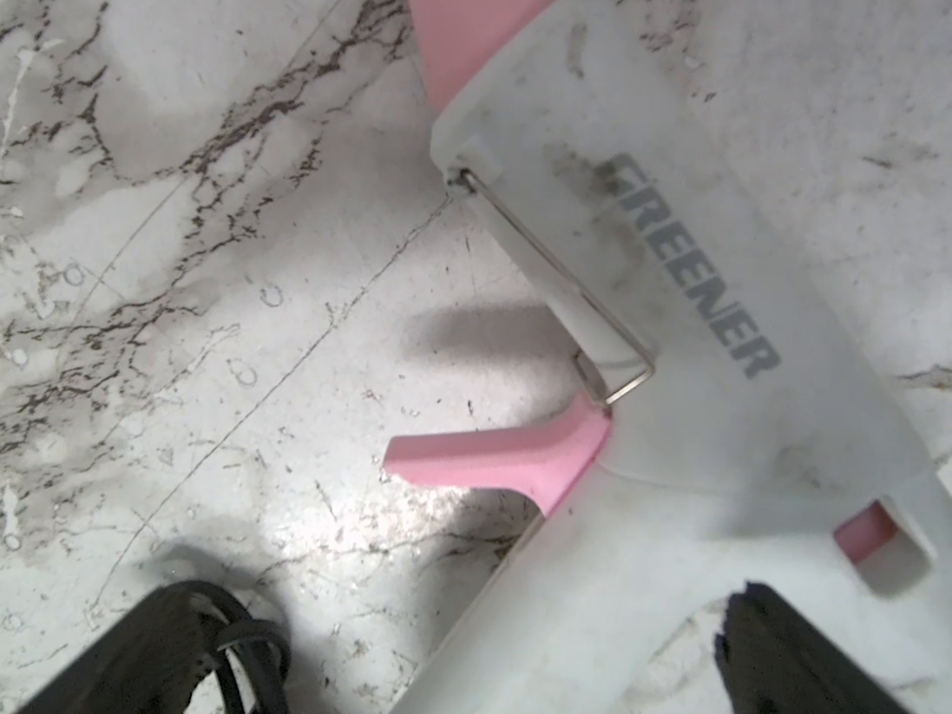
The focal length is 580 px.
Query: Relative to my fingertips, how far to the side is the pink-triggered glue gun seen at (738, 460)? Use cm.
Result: Roughly 4.9cm to the right.
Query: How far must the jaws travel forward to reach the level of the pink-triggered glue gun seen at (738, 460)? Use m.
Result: 0.019m from the fingertips.
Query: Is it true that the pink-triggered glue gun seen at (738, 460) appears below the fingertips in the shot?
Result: No.
